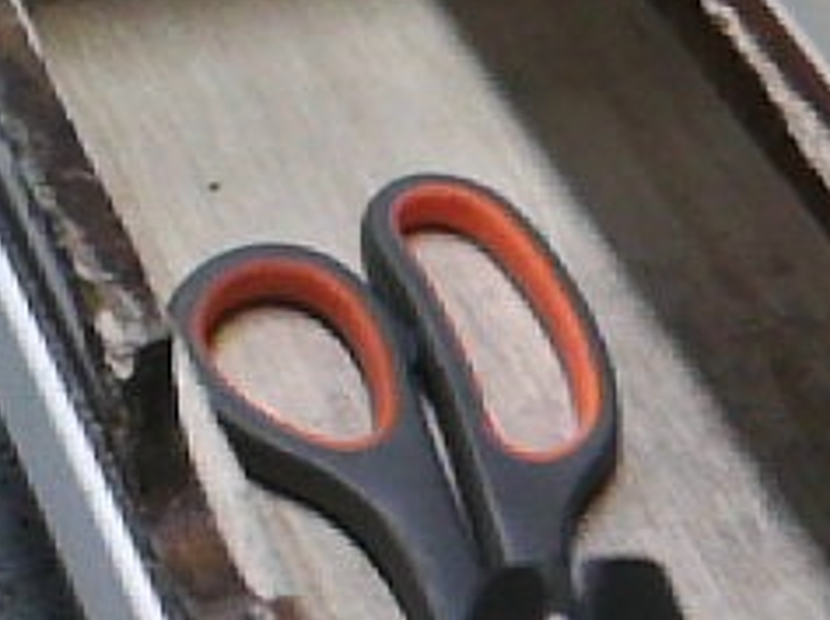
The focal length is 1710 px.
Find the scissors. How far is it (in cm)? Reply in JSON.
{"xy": [439, 530], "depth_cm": 28.0}
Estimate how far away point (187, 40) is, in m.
0.34
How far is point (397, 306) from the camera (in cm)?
31.3
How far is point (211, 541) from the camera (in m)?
0.22
